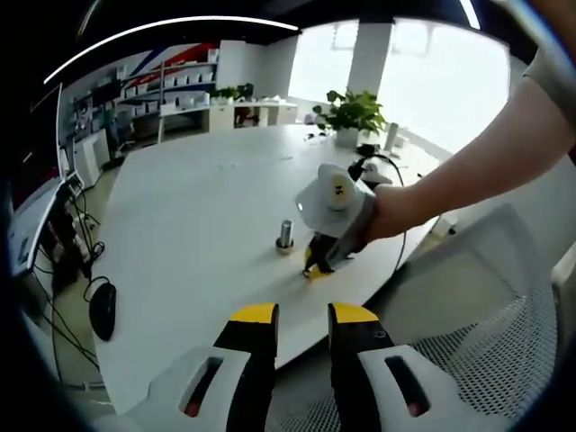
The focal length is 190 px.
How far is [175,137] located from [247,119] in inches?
64.50

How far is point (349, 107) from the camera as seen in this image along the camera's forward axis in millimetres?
873

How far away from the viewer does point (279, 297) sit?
11.33 inches

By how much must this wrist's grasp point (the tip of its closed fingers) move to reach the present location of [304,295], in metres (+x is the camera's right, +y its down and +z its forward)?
(0.010, 0.075, 0.173)

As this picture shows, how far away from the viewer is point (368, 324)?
3.40 inches

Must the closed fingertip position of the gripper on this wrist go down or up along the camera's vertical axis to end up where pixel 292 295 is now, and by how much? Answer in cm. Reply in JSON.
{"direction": "down", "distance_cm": 7.3}

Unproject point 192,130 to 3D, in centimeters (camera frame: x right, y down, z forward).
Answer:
(-250.5, -205.3, 355.4)

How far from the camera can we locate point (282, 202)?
1.630ft

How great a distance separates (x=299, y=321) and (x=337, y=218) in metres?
0.171

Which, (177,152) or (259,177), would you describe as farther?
(177,152)

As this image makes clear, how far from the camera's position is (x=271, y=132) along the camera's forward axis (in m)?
1.090

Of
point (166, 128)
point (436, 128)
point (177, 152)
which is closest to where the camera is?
point (177, 152)

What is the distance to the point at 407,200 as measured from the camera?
0.200 m

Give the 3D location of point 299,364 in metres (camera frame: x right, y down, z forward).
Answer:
(-0.001, 0.203, 0.212)

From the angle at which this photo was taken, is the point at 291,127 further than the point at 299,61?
No

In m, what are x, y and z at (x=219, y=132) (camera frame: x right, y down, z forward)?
(-0.503, -0.538, 1.018)

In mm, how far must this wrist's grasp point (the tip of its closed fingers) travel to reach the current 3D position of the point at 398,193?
168

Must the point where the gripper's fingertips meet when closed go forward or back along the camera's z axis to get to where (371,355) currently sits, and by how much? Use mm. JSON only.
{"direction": "back", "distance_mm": 64}

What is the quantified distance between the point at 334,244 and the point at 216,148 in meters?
0.762

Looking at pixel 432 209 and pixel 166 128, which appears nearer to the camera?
pixel 432 209

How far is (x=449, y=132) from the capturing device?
1759 mm

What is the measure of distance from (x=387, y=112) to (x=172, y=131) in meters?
4.681

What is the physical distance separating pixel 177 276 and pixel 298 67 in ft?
15.646

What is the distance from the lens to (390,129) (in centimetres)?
106.8

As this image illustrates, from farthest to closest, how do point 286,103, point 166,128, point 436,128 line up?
point 166,128 → point 286,103 → point 436,128

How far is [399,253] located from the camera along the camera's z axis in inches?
15.78

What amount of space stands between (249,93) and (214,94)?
0.801m
